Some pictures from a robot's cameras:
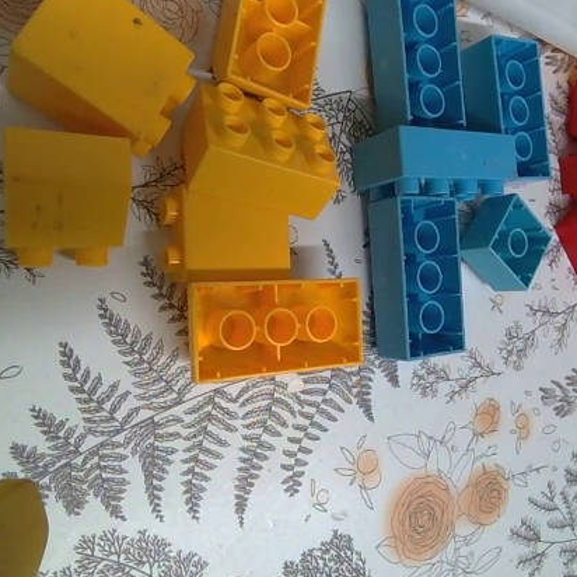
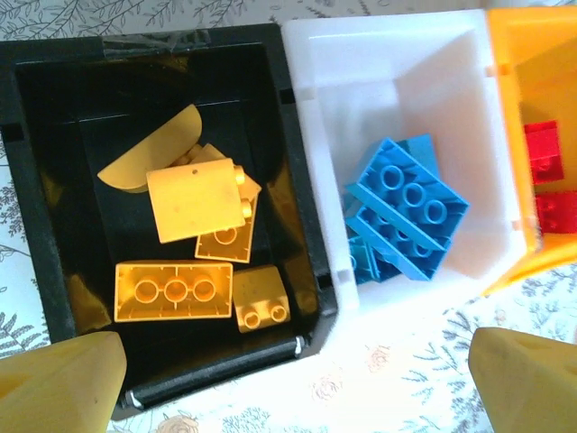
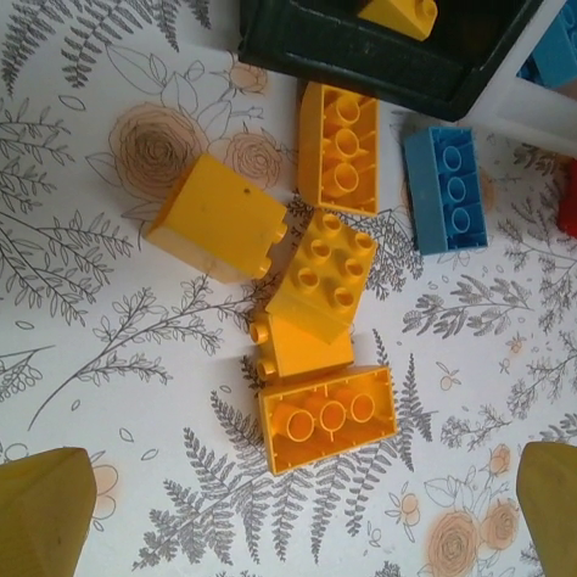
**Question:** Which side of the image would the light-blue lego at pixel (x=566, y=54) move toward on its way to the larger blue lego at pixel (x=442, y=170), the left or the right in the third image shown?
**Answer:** left

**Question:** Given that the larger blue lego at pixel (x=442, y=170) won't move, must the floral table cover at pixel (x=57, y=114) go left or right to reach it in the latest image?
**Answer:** right

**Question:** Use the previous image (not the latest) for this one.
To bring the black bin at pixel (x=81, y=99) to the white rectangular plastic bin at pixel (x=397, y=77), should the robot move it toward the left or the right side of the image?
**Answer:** right

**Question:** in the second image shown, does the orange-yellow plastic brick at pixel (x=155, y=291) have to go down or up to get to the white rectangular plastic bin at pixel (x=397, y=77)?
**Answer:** up

